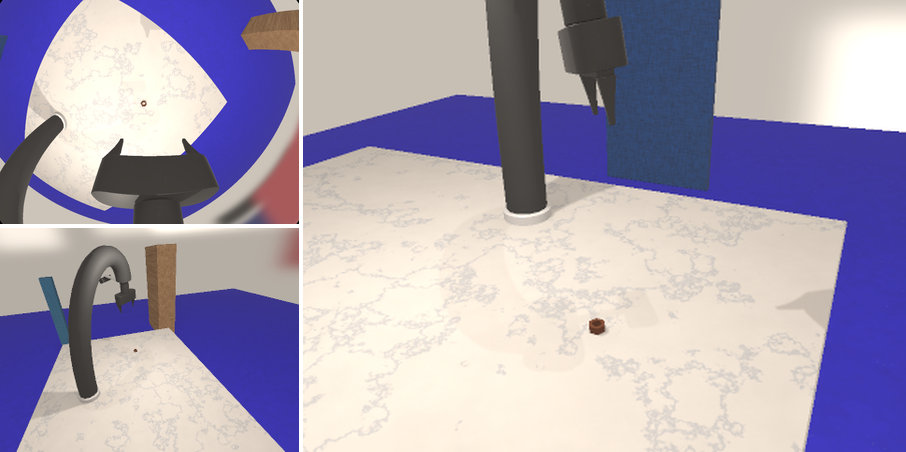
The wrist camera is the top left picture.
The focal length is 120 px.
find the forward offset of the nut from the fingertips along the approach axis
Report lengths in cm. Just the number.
25.1
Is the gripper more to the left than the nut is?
No
